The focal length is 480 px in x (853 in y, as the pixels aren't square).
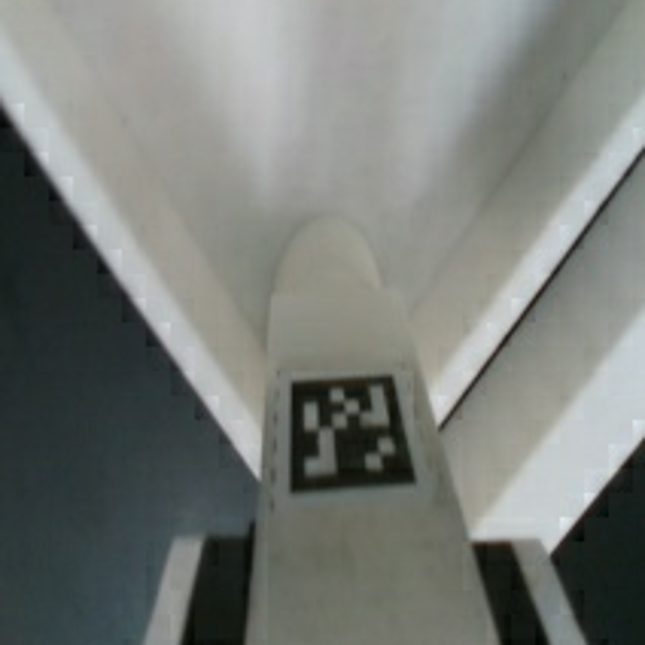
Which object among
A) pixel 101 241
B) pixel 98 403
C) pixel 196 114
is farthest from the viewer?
pixel 98 403

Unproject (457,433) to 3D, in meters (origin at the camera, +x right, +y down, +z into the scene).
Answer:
(0.043, 0.020, 0.154)

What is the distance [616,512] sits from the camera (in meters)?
0.18

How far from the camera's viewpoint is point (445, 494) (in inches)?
2.82

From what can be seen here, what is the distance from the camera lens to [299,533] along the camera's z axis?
68 mm

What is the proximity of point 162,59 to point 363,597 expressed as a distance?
0.10 m

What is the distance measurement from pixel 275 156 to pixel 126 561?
0.315 ft

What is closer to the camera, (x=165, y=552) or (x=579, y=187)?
(x=579, y=187)

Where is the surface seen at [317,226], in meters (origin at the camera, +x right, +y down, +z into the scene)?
(-0.001, -0.016, 0.139)

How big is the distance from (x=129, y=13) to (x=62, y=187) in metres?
0.04

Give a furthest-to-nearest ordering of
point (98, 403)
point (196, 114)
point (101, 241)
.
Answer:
point (98, 403), point (196, 114), point (101, 241)

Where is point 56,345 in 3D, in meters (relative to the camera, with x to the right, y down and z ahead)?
(-0.081, 0.004, 0.147)

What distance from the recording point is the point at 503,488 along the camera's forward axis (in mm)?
137

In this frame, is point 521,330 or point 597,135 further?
point 521,330

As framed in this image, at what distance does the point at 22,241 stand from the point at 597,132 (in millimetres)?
158

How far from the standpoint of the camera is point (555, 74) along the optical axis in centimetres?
13.7

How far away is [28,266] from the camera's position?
0.14 metres

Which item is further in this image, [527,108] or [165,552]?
[165,552]

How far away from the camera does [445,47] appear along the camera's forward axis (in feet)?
0.44

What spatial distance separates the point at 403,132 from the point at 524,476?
2.54 inches

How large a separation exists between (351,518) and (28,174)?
115 mm

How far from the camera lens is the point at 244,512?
0.17 meters

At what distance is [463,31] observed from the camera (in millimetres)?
132
